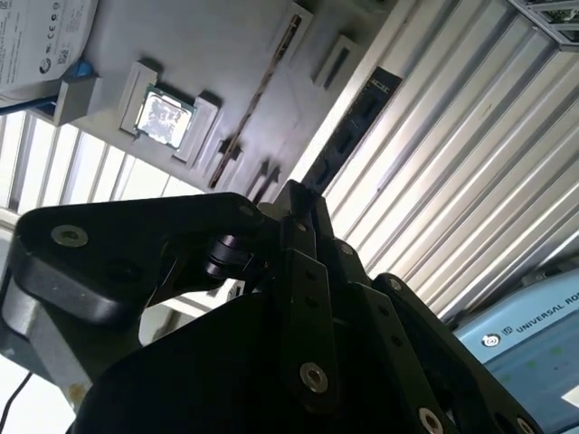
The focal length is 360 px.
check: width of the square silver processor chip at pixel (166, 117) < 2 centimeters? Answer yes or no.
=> No.
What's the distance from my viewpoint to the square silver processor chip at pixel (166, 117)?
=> 26.0 centimeters or so.
